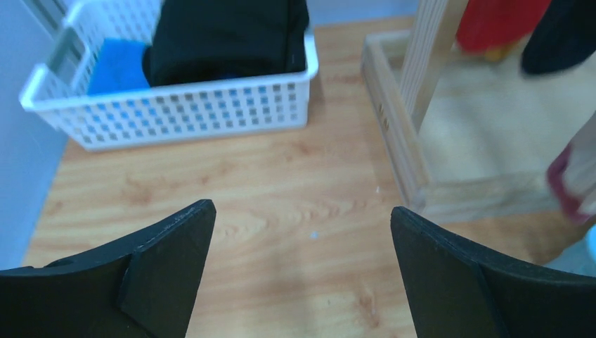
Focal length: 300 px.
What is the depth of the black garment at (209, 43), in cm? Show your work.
Actual size ≈ 15.3 cm
Endpoints: (152, 43), (303, 43)
Size in pixels = 303 - 152 = 151 px
Depth = focal length · actual size / size in pixels = 300 · 15.3 / 151 = 30.4 cm
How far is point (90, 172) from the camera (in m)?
0.35
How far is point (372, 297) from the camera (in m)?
0.26
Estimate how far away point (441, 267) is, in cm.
9.4
